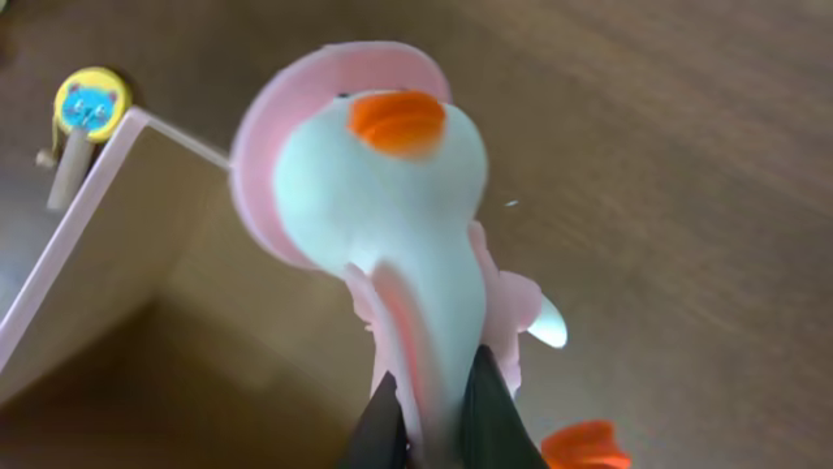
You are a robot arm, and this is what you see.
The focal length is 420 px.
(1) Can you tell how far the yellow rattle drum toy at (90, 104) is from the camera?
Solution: Approximately 11.5 inches.
